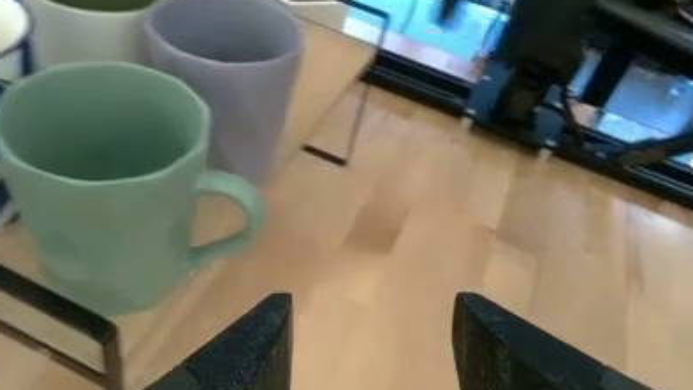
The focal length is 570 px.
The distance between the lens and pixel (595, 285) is 60.3 centimetres.
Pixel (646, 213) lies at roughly 72.2 centimetres from the camera.
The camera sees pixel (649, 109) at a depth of 170.4 centimetres.
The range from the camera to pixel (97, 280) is 25.1 centimetres.
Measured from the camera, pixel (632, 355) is 54.1 centimetres away.
